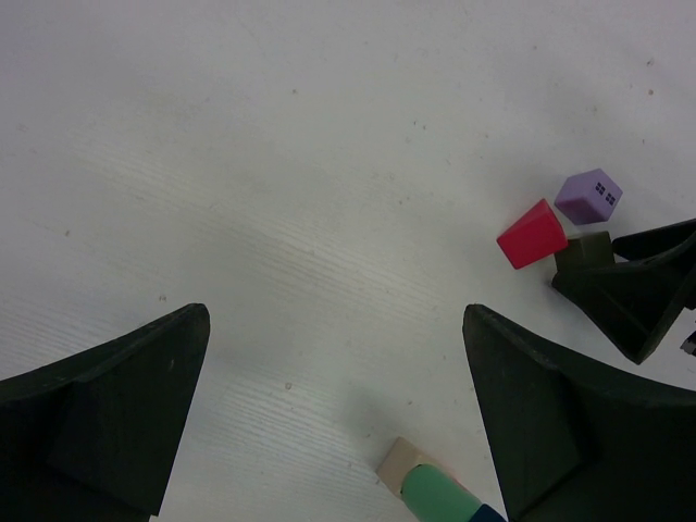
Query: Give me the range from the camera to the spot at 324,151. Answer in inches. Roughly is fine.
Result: 11 inches.
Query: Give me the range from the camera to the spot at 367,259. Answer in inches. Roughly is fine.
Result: 11 inches.
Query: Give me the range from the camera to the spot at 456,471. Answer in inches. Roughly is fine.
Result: 12 inches.
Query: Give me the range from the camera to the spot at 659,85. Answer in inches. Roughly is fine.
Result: 15 inches.
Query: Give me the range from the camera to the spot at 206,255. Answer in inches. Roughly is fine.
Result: 10 inches.
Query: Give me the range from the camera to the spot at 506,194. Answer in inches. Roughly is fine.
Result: 13 inches.
